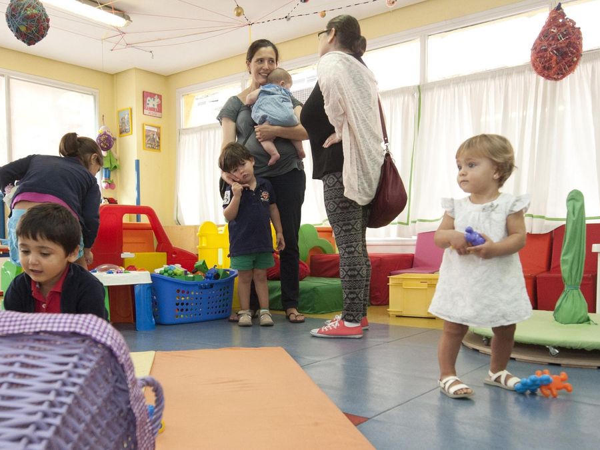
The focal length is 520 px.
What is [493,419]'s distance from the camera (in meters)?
1.48

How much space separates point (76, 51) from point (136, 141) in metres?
1.35

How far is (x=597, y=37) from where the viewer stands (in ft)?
14.6

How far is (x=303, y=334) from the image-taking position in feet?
9.10

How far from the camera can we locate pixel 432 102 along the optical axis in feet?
16.9

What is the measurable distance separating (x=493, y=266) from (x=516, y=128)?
340 cm

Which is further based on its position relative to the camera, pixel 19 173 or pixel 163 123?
pixel 163 123

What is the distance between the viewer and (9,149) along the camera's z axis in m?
6.28

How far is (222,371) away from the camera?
6.39ft

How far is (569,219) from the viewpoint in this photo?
2554 millimetres

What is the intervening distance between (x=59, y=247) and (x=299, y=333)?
5.19ft

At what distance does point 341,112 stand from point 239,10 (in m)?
2.96

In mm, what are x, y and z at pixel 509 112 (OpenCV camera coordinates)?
(1846, -998, 4688)

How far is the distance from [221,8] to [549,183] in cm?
360

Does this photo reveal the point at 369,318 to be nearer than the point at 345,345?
No

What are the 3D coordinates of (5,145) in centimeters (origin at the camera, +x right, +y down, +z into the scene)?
(-363, -98, 626)

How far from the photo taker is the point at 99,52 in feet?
21.4

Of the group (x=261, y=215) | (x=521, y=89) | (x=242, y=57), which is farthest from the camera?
(x=242, y=57)

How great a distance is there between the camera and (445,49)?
5264mm

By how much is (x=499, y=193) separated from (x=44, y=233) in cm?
145

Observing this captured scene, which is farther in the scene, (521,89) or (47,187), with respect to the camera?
(521,89)

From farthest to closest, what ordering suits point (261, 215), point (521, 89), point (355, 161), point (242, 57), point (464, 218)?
point (242, 57), point (521, 89), point (261, 215), point (355, 161), point (464, 218)

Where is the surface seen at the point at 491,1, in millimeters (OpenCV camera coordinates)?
(1775, -2088, 4927)
